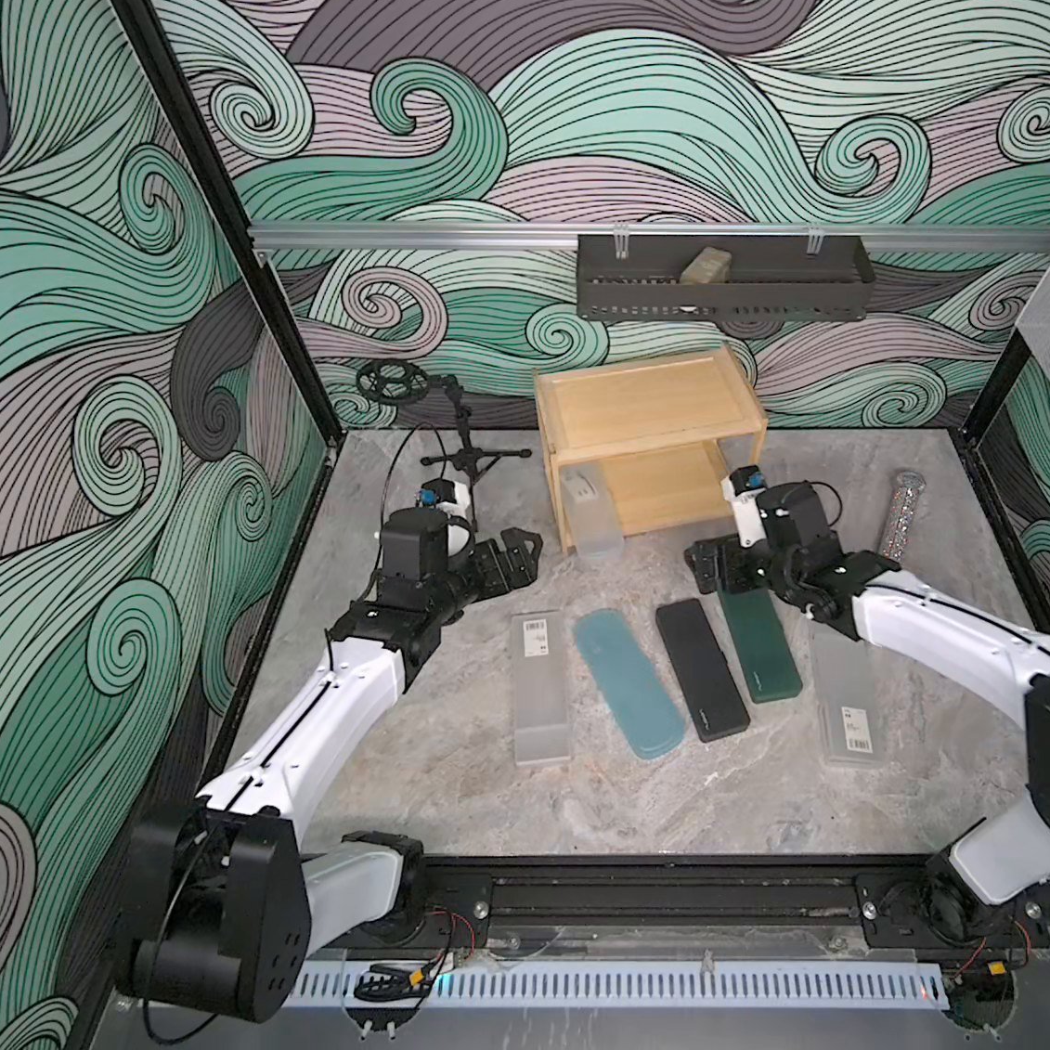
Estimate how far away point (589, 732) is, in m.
0.88
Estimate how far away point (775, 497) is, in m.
0.71
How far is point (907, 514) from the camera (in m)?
1.06
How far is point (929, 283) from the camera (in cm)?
105.5
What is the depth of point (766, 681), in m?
0.90
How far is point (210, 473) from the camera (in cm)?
92.0
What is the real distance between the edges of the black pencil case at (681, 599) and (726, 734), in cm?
19.4
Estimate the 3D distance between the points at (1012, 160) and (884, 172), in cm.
16.6
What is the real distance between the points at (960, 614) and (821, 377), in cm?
71.3
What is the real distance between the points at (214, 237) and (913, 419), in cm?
117.6
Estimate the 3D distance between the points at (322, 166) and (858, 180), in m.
0.73
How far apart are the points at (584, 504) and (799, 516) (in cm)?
47.6
